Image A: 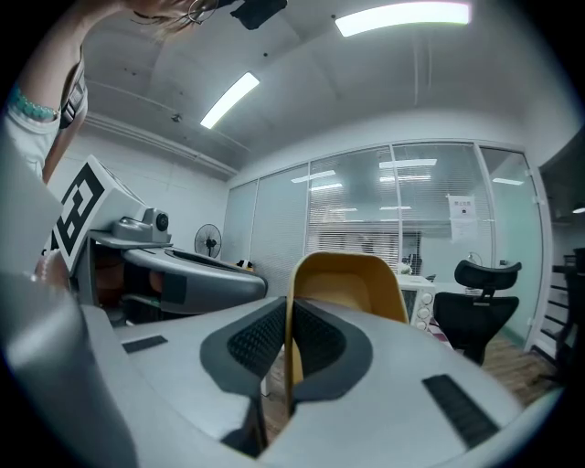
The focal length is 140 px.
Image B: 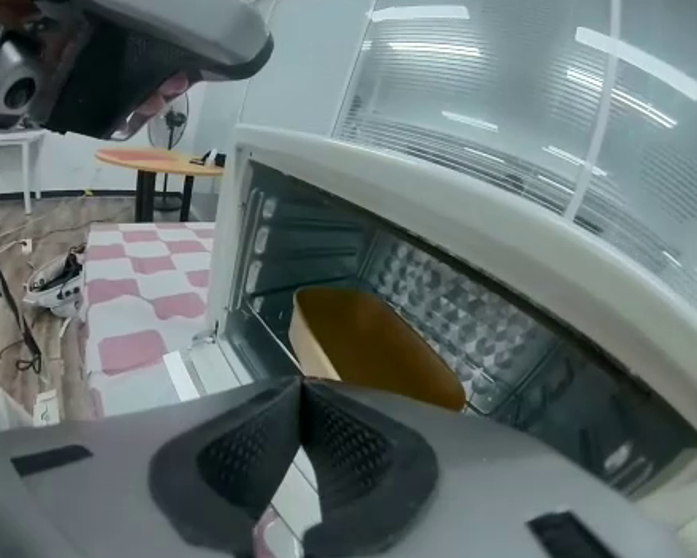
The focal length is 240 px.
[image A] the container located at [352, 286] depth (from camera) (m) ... 0.15
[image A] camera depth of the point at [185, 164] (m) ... 2.31
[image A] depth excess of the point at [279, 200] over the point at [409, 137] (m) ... 0.99
